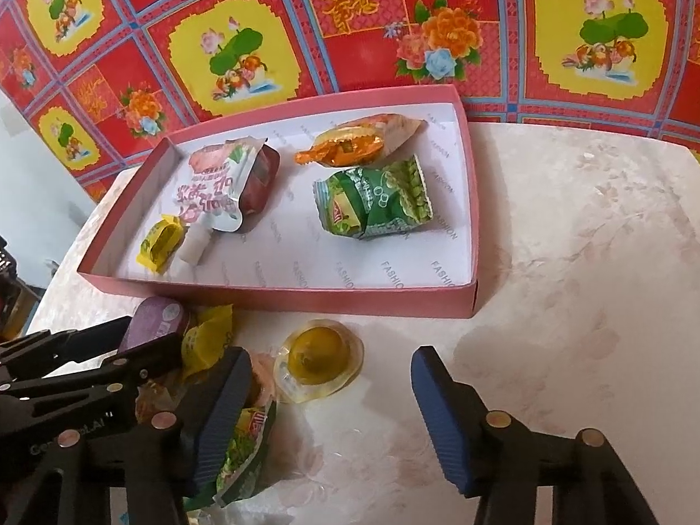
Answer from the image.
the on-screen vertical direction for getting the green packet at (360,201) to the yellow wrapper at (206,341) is down
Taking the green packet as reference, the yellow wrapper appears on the left side in the photo.
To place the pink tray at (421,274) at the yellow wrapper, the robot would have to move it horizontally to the left in the image.
